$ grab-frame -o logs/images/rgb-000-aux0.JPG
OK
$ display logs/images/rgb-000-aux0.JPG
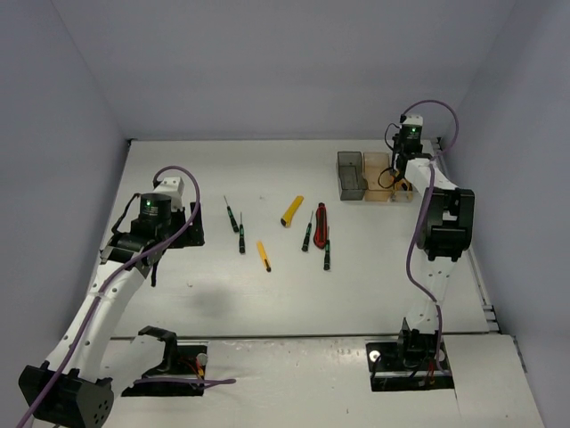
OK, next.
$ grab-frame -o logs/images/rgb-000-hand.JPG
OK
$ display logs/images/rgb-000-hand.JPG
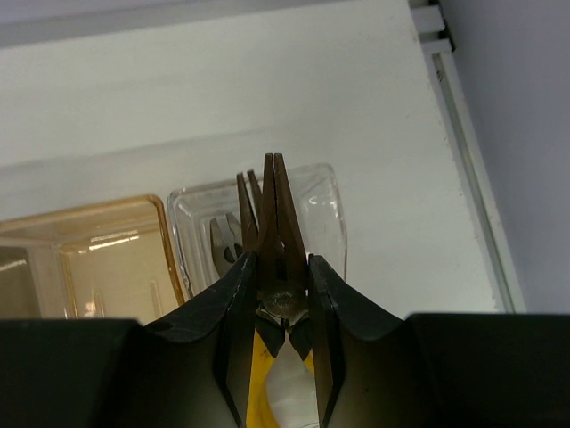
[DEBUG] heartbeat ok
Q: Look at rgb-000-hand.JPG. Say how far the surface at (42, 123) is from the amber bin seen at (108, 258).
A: 3.7 in
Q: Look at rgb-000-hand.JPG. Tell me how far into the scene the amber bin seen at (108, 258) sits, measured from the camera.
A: 8.2 in
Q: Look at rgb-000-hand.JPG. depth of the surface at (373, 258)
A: 9.4 in
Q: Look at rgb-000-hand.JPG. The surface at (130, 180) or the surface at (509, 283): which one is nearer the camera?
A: the surface at (130, 180)
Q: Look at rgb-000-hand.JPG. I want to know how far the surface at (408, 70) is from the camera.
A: 10.2 in
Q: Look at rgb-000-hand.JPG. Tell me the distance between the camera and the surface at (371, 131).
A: 9.8 in
